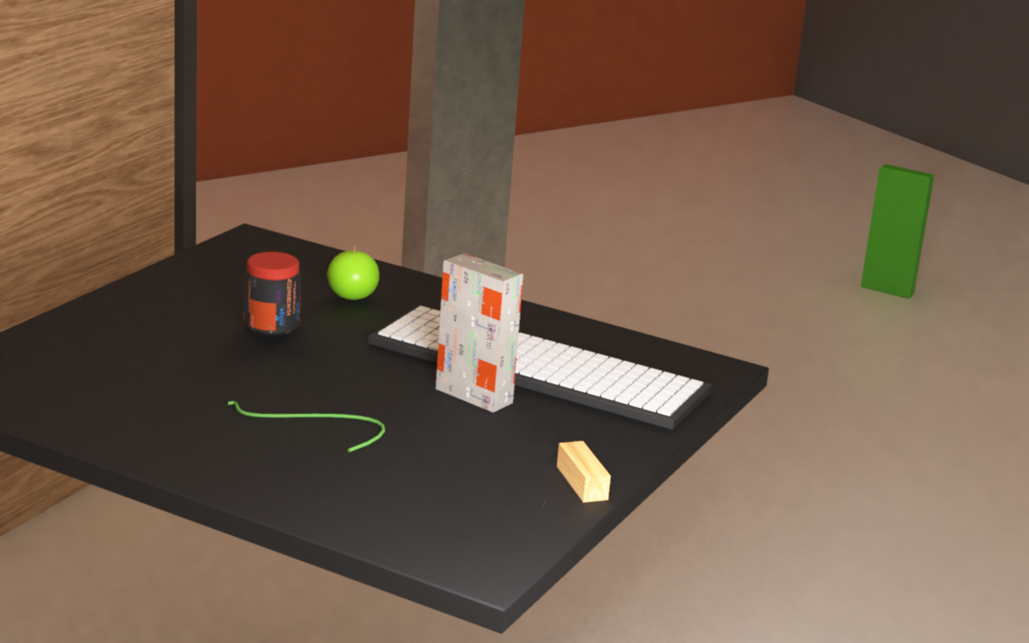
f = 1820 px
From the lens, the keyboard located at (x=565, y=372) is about 7.6 ft away.
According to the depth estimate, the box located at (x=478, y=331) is 7.2 ft from the camera.
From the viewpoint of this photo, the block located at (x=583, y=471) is 6.7 ft away.
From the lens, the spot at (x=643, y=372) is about 7.6 ft away.
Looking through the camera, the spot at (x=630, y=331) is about 8.2 ft away.
